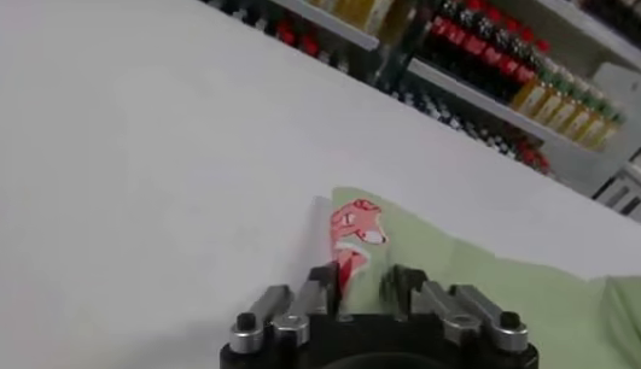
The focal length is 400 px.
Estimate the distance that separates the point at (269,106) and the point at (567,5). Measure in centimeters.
120.3 centimeters
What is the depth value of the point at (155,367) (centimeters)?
16.5 centimeters
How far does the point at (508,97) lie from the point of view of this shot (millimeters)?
1337 millimeters
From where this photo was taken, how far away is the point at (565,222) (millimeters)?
511 millimeters
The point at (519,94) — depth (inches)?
52.4 inches
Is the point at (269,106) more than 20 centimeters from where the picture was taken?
yes
